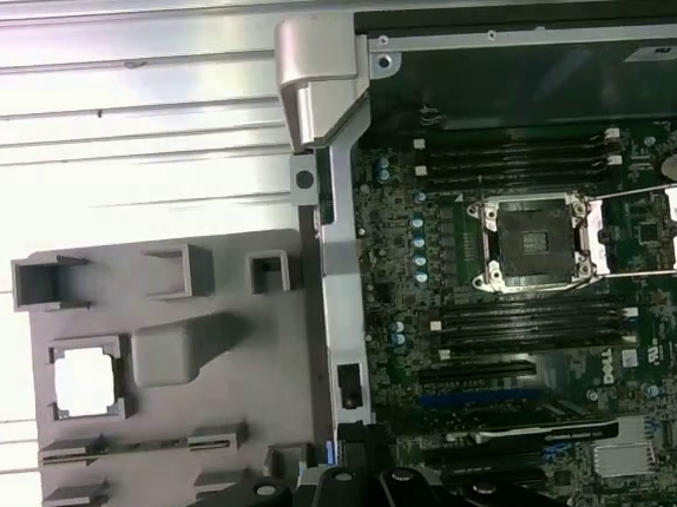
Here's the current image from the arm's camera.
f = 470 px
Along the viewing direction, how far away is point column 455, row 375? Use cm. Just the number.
35.3
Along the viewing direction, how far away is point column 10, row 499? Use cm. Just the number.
35.8
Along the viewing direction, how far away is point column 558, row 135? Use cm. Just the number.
36.8
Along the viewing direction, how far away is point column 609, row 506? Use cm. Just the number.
35.3
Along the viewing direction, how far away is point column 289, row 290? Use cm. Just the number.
36.7
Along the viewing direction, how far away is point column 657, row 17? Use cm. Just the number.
22.0
